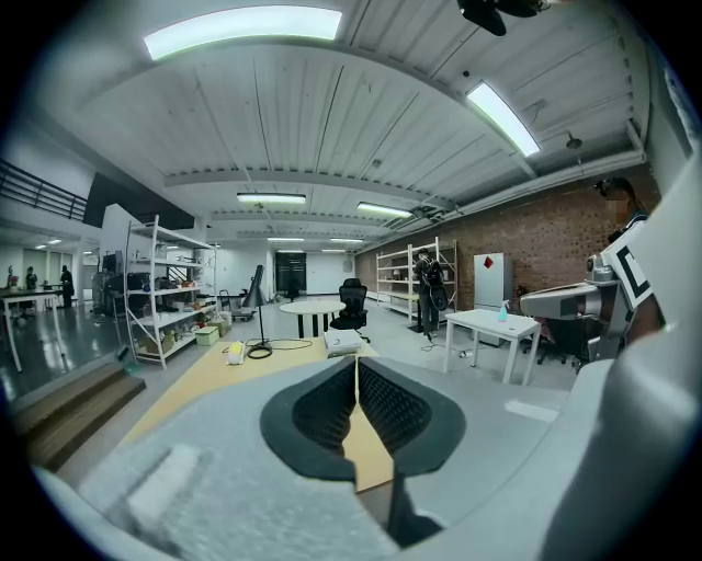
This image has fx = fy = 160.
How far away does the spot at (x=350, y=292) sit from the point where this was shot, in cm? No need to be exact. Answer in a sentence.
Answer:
The depth of the spot at (x=350, y=292) is 275 centimeters.
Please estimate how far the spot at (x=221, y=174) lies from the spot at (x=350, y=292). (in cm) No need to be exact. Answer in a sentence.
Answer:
The spot at (x=221, y=174) and the spot at (x=350, y=292) are 276 centimeters apart.
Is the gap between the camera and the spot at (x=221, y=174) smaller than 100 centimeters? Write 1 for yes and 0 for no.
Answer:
0
